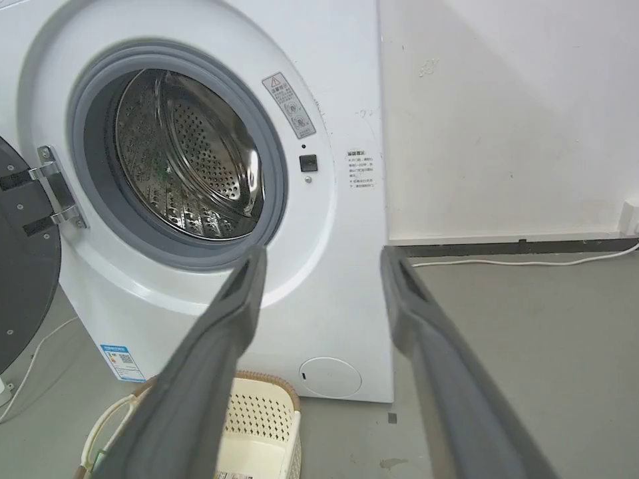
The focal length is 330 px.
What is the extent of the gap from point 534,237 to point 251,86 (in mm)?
916

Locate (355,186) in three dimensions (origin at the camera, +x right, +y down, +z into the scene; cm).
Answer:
(4.4, -6.6, 40.9)

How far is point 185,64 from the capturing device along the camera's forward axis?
387 millimetres

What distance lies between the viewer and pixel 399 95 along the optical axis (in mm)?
835

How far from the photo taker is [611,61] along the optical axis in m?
0.723

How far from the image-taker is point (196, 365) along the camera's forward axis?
0.072m

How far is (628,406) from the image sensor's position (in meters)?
0.560

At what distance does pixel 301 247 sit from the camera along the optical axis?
1.595 feet

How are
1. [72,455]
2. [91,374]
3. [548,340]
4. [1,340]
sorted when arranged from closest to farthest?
[1,340] < [72,455] < [548,340] < [91,374]

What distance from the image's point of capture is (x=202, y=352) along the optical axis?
75 millimetres

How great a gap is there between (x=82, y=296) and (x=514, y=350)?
0.884m

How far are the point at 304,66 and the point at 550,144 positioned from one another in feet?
2.547

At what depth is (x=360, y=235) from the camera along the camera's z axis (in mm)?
441

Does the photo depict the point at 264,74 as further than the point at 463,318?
No

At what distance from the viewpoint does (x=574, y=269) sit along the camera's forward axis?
0.897 metres

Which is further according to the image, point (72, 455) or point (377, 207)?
point (72, 455)

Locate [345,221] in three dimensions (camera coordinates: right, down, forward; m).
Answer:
(0.034, -0.025, 0.434)

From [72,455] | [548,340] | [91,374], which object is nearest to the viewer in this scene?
[72,455]

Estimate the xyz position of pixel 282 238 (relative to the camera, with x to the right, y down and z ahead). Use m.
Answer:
(-0.056, -0.002, 0.488)

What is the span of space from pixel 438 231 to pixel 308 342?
612 millimetres

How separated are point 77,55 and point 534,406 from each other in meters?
0.917

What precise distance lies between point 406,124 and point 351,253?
554 millimetres

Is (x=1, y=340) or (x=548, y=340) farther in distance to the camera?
(x=548, y=340)
